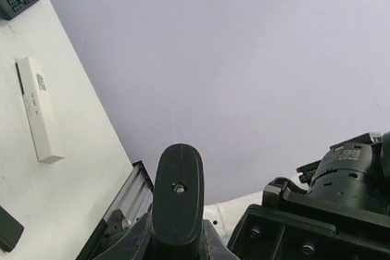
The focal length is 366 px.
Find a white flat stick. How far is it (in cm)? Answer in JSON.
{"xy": [40, 109], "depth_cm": 50.0}
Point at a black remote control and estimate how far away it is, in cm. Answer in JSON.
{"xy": [175, 196], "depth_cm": 10.1}
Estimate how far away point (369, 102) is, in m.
0.759
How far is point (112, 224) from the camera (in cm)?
62.0
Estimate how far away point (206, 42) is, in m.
0.725
